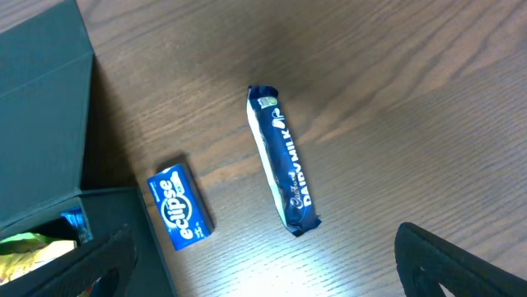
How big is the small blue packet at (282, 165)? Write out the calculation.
True size ≈ 14.5 cm
Opposite edges: (256, 86), (304, 232)
Size in the image = √((304 − 256)² + (232 − 86)²) = 154 px
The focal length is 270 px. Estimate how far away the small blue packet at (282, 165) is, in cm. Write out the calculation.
Distance = focal length × true size / size in the image = 270 × 14.5 / 154 = 25.4 cm
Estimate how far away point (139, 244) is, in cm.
25.9
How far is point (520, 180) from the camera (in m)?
0.247
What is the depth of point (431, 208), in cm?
25.4
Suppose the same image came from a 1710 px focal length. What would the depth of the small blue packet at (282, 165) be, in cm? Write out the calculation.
Distance = focal length × true size / size in the image = 1710 × 14.5 / 154 = 161.0 cm
